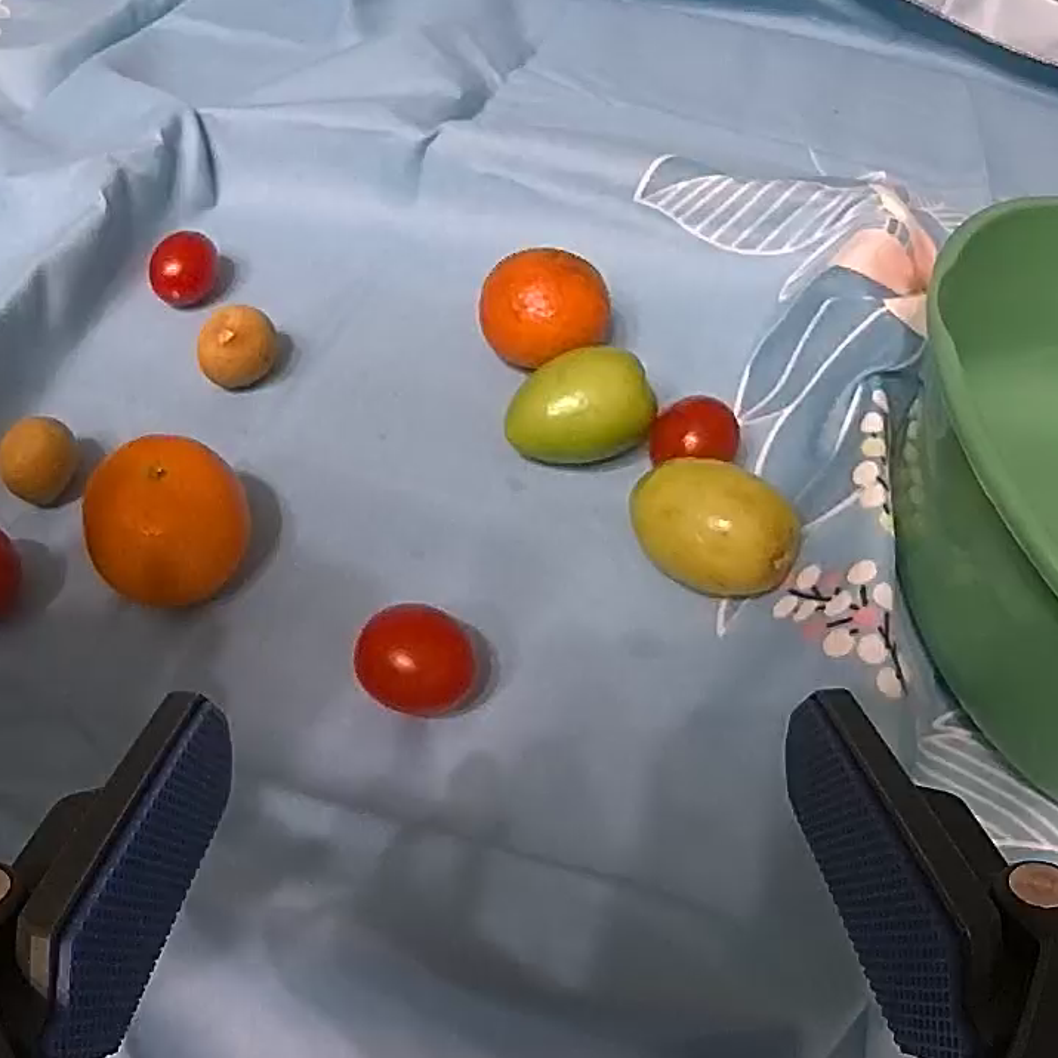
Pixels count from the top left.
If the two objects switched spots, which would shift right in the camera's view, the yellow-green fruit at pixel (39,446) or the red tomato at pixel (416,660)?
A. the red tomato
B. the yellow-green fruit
B.
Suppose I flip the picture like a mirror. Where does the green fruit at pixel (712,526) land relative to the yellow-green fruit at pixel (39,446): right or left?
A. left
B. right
A.
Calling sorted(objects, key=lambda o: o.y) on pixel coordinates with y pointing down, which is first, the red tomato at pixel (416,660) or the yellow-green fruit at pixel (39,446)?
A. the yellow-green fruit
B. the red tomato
A.
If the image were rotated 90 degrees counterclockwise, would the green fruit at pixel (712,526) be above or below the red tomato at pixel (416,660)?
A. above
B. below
A.
